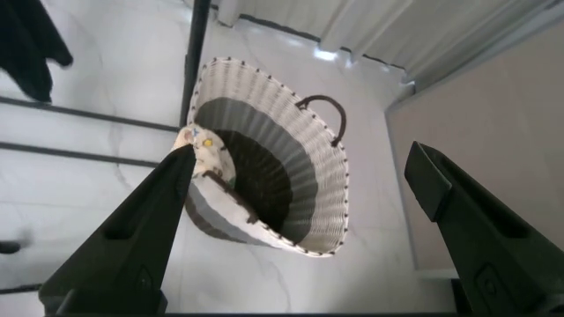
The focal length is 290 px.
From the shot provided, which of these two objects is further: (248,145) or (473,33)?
(473,33)

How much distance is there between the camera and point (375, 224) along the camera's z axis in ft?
4.057

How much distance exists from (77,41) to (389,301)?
153.2cm

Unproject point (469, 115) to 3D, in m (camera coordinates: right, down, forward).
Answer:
(0.743, -0.170, 1.117)

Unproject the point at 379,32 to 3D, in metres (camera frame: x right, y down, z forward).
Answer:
(0.459, -0.588, 1.320)

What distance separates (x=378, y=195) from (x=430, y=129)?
36.8cm

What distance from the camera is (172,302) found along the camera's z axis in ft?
2.840

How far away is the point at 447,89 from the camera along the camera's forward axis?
1208 millimetres

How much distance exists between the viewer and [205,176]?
557 millimetres

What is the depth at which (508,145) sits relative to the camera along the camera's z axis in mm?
986

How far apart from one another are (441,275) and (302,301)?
1.933 feet

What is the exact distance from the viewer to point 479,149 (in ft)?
3.496

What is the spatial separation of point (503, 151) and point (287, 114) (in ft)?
2.627

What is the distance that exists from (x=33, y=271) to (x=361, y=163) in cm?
121.4

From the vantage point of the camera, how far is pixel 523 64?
97.8 centimetres

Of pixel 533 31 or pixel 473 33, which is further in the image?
pixel 473 33

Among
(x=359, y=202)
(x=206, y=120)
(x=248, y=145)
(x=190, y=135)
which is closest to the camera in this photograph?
(x=190, y=135)

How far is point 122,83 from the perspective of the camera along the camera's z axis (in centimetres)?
101.9

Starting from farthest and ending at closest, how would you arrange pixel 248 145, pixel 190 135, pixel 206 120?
pixel 248 145 → pixel 206 120 → pixel 190 135

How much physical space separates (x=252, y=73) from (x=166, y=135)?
47.0cm

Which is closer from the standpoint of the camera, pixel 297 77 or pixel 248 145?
pixel 248 145

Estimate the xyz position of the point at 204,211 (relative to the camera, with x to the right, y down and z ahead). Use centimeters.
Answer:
(-19.7, 13.9, 75.2)

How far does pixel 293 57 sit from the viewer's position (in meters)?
1.373
